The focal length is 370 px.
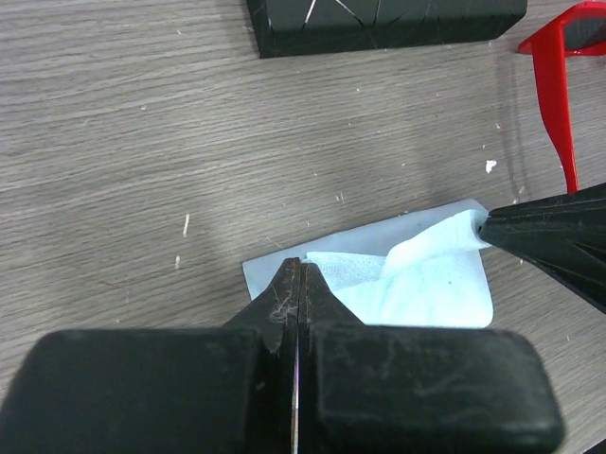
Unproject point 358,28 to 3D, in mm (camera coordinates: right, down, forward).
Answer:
(28, -99, 182)

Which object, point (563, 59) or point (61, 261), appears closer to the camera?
point (61, 261)

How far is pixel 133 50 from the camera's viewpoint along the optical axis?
17.1 centimetres

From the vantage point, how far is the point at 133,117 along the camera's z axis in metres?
0.17

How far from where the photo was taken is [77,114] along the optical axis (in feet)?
0.53

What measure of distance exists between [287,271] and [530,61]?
0.24 metres

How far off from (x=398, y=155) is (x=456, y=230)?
0.06 m

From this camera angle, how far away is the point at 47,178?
155 mm

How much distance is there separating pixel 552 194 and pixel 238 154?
207 millimetres

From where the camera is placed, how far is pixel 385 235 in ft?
0.64

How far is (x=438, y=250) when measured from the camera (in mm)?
180

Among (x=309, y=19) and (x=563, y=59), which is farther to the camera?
(x=563, y=59)

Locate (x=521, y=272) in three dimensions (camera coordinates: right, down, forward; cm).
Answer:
(13.6, 2.8, 22.9)

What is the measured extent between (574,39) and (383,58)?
136 millimetres

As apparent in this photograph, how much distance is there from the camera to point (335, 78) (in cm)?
20.2

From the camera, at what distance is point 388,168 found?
0.677 feet

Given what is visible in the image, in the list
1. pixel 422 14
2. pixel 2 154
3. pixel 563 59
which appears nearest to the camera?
pixel 2 154
